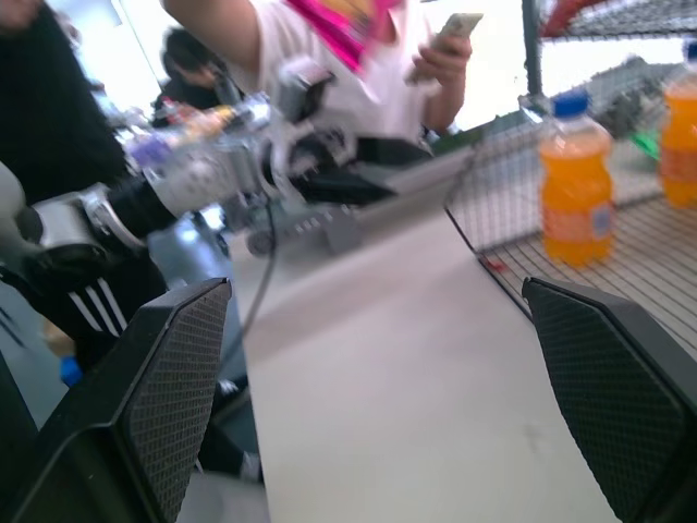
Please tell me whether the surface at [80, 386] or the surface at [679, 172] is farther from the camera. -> surface at [679, 172]
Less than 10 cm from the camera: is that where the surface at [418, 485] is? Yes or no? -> No
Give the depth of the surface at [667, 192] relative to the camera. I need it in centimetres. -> 44.0
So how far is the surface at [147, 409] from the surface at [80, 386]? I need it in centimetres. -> 1.0
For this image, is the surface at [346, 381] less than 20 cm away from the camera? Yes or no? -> No
